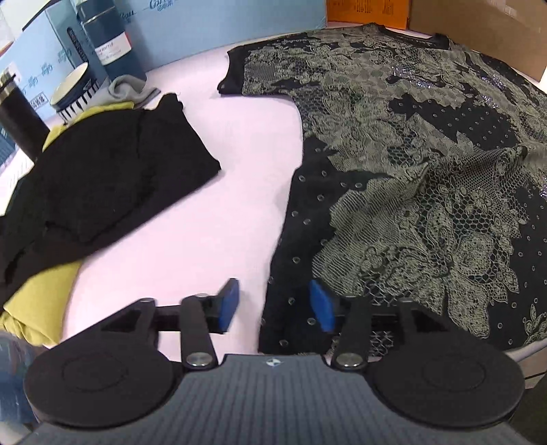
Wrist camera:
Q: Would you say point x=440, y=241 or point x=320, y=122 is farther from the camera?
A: point x=320, y=122
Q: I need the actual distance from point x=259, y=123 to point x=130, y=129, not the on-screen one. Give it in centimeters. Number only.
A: 16
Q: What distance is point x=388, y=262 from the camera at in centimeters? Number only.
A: 16
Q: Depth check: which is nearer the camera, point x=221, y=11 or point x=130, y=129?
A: point x=130, y=129
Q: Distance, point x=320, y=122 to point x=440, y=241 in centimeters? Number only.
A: 16
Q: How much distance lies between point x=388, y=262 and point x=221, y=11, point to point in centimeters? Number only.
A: 47
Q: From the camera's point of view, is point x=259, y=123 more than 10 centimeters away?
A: Yes
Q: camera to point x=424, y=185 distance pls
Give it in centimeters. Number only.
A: 19
